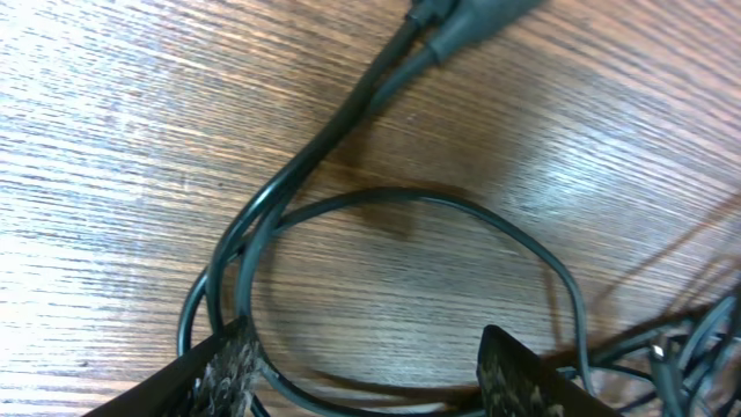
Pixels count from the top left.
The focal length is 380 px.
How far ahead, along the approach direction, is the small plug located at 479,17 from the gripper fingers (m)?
0.038m or so.
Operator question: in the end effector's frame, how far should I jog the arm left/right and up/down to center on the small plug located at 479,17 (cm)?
Move 2.9cm to the right and 7.4cm up.
